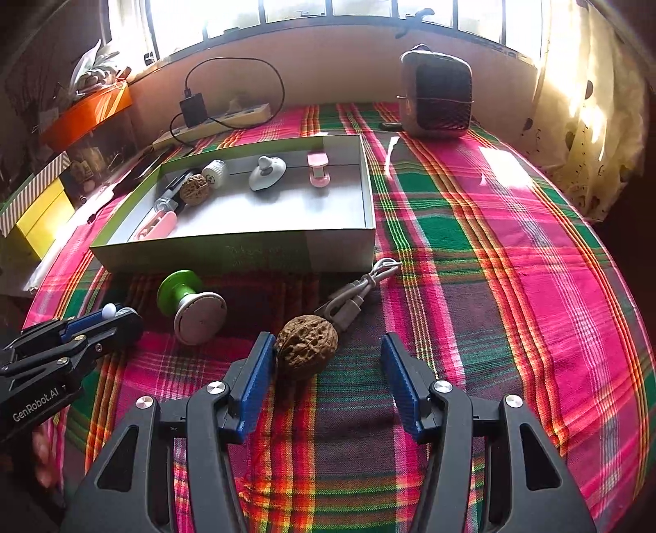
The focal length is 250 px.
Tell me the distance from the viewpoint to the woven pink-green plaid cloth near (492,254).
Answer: Somewhere near 0.159 meters.
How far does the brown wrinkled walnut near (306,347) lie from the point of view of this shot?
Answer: I'd estimate 0.108 meters.
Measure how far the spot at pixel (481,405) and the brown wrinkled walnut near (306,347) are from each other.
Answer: Around 0.076 meters.
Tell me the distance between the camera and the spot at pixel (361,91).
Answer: Roughly 0.448 meters.
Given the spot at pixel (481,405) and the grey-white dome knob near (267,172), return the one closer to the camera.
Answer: The spot at pixel (481,405) is closer.
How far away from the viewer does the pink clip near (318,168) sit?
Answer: It's about 0.208 meters away.
